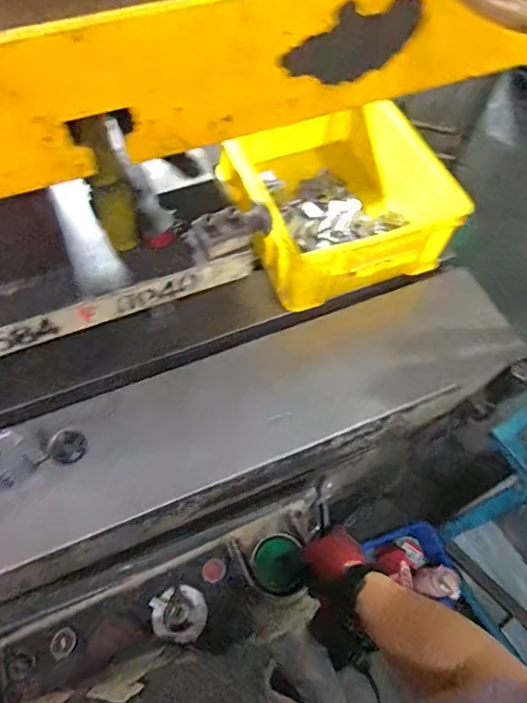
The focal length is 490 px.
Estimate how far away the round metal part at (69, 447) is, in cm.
61.1
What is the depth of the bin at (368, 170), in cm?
74.2
